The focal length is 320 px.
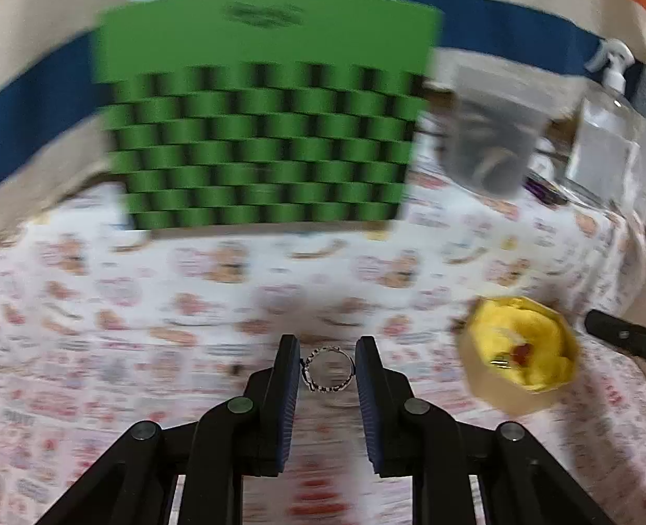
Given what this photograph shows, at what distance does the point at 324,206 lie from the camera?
185mm

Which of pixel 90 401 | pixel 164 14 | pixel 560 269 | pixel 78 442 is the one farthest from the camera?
pixel 560 269

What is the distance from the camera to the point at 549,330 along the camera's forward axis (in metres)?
0.27

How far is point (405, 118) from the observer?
15.6 centimetres

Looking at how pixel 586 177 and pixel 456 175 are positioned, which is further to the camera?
pixel 586 177

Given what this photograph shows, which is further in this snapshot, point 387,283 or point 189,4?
point 387,283

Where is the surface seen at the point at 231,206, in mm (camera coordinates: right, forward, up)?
(-52, 174, 32)

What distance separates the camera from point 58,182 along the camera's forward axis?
0.586ft

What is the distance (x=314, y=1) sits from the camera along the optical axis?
111 millimetres

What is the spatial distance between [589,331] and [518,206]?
0.415 ft

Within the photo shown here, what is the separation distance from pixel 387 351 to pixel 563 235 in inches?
8.25

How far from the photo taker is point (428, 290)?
0.27 metres

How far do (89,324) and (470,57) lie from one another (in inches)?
17.49

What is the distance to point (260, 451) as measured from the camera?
2.63 inches

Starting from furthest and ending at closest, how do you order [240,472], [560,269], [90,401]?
[560,269] → [90,401] → [240,472]

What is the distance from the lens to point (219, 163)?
157 millimetres

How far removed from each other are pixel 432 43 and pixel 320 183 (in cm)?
10.0

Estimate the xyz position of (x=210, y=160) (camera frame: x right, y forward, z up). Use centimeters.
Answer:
(-5.9, 15.4, 5.3)

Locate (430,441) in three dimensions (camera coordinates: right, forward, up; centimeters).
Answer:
(2.5, 6.4, -4.2)

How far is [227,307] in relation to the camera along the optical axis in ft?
0.80

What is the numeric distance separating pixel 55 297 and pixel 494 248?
0.40 metres

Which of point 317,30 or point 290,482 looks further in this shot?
point 290,482

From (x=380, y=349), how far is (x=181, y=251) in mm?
191
